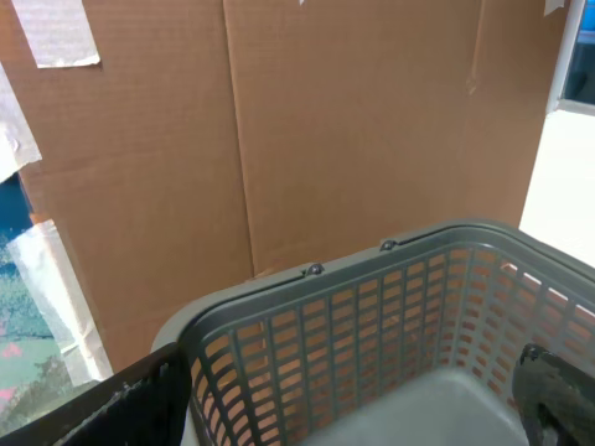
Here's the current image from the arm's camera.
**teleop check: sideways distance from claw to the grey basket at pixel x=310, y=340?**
4.3 cm to the left

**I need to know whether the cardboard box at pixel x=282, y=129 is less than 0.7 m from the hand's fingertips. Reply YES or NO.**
YES

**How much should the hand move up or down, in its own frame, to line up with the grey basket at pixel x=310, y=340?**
23.2 cm down

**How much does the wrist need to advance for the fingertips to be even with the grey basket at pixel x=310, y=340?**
26.5 cm

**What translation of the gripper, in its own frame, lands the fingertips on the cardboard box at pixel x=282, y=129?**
8.1 cm to the left; 3.8 cm down; 40.8 cm forward

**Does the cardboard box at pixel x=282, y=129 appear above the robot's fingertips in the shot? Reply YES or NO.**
YES

